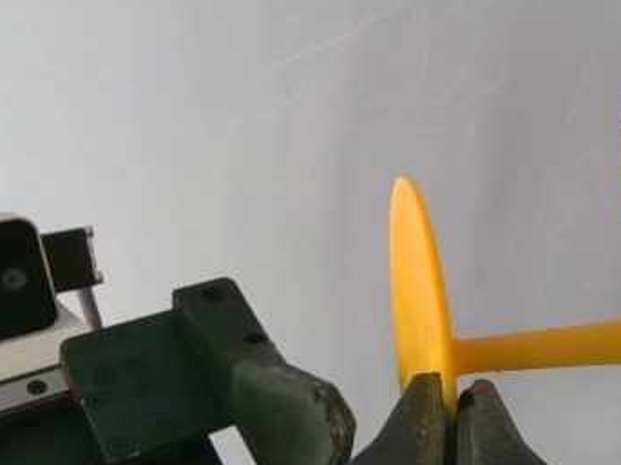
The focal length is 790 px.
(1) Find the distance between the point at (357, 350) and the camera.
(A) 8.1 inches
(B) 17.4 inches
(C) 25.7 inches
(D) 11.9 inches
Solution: (C) 25.7 inches
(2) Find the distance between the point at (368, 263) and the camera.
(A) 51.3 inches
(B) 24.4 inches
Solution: (B) 24.4 inches
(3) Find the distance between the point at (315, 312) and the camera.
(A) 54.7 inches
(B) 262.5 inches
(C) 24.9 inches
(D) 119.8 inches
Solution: (C) 24.9 inches
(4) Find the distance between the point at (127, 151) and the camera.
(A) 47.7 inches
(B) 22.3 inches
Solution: (B) 22.3 inches
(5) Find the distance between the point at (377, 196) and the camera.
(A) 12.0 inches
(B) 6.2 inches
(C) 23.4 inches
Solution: (C) 23.4 inches
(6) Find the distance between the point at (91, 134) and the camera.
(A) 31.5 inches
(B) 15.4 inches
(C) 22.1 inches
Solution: (C) 22.1 inches
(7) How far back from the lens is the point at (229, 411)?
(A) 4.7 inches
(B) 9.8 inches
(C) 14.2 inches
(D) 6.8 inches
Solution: (B) 9.8 inches
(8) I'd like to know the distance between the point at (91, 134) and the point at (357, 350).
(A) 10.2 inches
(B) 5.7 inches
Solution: (A) 10.2 inches
